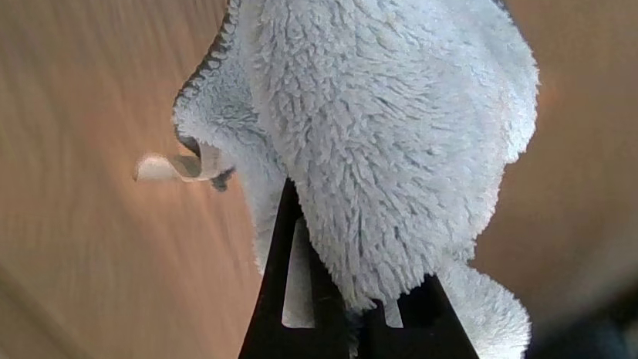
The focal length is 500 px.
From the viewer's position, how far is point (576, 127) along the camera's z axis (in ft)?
1.117

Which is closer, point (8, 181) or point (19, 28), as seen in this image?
point (19, 28)

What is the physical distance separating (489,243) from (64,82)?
340mm

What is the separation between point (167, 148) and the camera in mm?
315

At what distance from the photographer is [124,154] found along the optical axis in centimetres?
31.4

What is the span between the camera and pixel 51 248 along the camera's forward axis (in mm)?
371

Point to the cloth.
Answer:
[377,107]

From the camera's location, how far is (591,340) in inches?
17.38

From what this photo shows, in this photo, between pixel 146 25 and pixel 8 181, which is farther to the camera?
pixel 8 181

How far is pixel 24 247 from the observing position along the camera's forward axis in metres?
0.366

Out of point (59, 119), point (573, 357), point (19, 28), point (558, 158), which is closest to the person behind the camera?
point (19, 28)

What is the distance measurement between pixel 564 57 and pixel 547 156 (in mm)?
82

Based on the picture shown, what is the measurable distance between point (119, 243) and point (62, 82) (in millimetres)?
147

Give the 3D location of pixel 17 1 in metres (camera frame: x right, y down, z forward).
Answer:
(-0.145, -0.085, 0.236)

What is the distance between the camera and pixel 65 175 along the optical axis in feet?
1.050

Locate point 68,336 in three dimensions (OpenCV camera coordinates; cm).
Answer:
(-24.4, 15.3, 46.9)

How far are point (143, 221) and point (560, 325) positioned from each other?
0.386 meters

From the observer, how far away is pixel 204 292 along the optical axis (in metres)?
0.439
